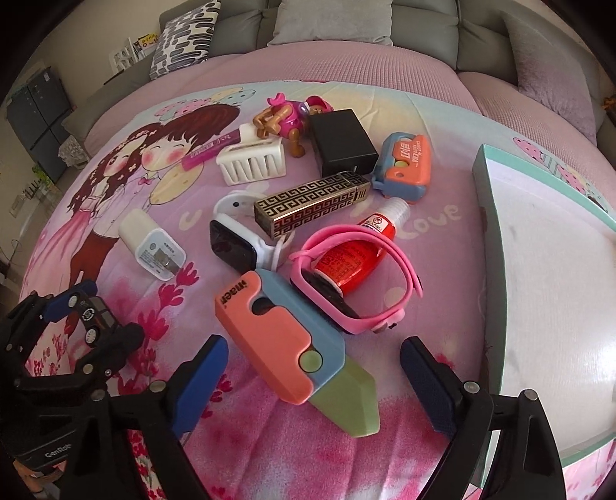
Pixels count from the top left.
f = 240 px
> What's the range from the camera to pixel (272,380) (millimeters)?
Estimated at 99 mm.
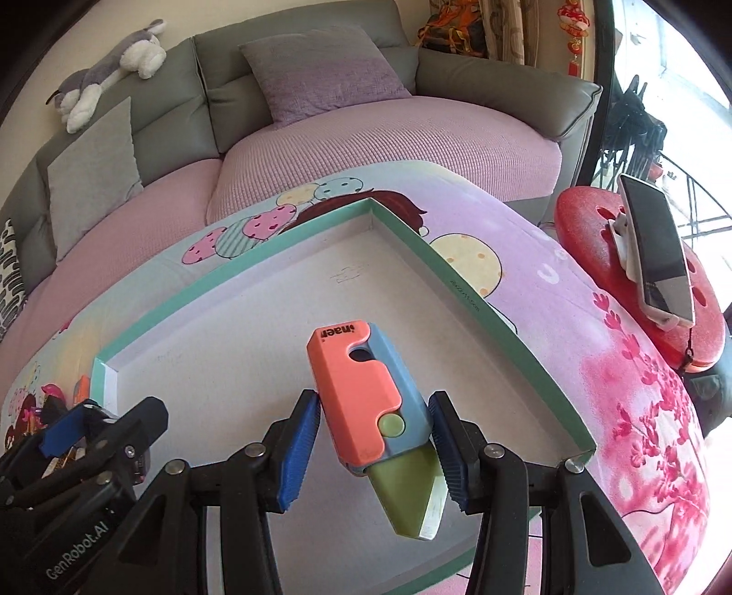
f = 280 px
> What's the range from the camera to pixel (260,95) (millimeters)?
Estimated at 582 mm.
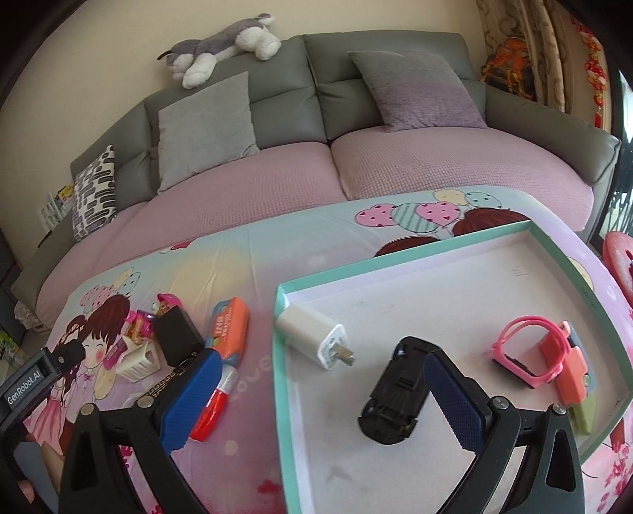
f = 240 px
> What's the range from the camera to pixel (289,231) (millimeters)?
Estimated at 331 mm.
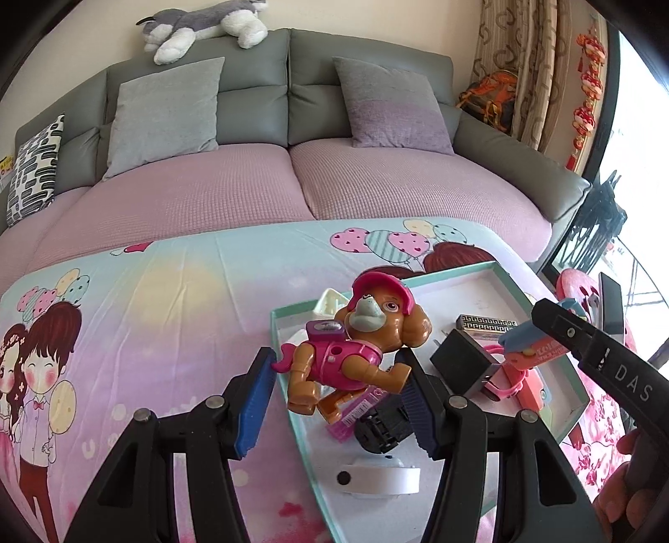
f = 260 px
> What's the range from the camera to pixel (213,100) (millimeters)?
Estimated at 593 mm.
